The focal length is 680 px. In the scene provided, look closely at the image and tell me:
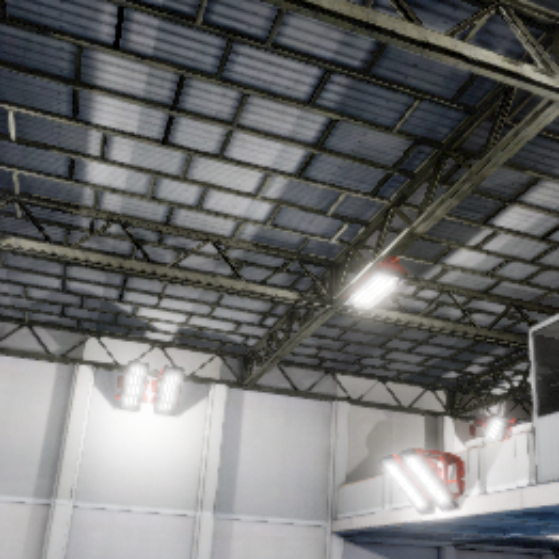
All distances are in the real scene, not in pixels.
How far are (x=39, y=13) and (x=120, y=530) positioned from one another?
14.1m

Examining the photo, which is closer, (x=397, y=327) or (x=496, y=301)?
(x=496, y=301)

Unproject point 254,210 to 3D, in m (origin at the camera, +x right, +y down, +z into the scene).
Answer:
(-0.44, -1.29, 13.69)

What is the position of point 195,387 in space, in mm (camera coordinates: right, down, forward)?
(-2555, 3428, 21113)

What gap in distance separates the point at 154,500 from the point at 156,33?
13922mm

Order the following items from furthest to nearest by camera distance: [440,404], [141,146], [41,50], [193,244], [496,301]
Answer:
[440,404], [496,301], [193,244], [141,146], [41,50]

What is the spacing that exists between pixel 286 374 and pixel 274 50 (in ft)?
46.2

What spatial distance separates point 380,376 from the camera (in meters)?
23.2

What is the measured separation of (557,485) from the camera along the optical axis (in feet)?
36.9

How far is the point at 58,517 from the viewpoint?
60.2 ft

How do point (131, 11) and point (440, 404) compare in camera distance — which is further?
point (440, 404)

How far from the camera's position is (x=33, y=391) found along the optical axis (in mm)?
19668

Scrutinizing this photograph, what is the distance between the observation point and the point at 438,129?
10.9m

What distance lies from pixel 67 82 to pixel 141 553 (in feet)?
44.0

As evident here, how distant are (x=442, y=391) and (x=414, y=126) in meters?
14.8

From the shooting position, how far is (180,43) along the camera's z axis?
9.79 m

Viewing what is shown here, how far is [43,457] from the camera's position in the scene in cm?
1905

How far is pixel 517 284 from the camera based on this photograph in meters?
15.8

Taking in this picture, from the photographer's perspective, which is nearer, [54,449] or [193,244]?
[193,244]

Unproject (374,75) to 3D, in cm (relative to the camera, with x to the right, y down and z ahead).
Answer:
(139, -284, 999)

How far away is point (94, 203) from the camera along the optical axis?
45.3ft

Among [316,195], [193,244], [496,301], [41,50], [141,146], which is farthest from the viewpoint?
[496,301]

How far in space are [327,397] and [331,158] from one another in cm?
1201
